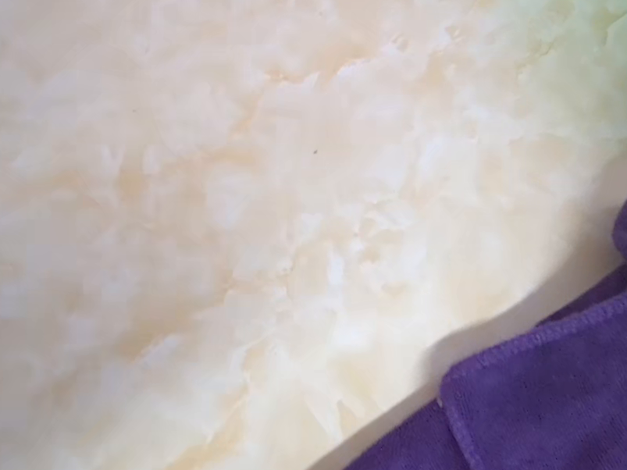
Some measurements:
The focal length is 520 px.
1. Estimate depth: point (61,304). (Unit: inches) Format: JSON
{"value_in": 8.7}
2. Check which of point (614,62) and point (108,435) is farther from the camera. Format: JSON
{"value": "point (614,62)"}
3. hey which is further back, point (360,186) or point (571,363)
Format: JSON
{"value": "point (360,186)"}
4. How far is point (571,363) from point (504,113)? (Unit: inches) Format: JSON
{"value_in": 4.6}
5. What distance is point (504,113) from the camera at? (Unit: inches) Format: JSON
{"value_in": 10.0}
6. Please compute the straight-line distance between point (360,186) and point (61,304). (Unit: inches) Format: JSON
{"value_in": 5.3}
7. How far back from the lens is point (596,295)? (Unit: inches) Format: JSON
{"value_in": 9.0}
